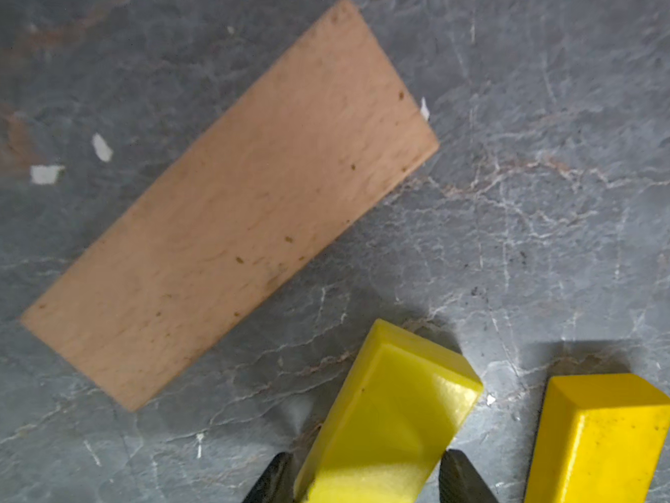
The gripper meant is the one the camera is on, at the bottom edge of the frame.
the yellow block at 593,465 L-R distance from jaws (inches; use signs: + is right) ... 2.5
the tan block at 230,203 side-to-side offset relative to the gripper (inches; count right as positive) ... -1.1
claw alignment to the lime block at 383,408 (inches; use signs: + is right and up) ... (0.1, 1.1)
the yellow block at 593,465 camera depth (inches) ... 3.7
